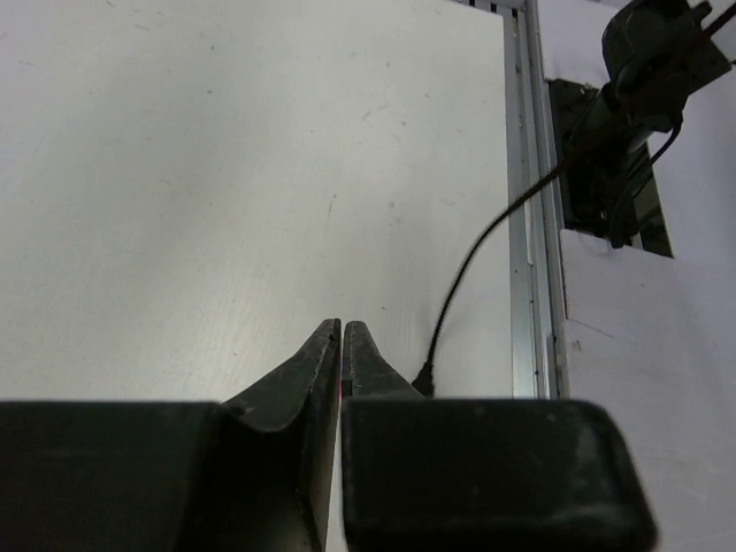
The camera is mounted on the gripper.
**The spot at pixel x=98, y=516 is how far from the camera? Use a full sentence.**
The camera sees the spot at pixel x=98, y=516 at a depth of 3.0 centimeters.

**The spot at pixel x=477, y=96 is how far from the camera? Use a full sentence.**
The camera sees the spot at pixel x=477, y=96 at a depth of 47.2 centimeters.

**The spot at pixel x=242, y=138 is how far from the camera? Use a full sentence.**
The camera sees the spot at pixel x=242, y=138 at a depth of 38.5 centimeters.

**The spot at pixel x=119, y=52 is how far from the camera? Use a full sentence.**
The camera sees the spot at pixel x=119, y=52 at a depth of 40.5 centimeters.

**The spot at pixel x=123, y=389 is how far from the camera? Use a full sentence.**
The camera sees the spot at pixel x=123, y=389 at a depth of 27.7 centimeters.

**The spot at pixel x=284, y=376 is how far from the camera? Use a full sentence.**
The camera sees the spot at pixel x=284, y=376 at a depth of 9.5 centimeters.

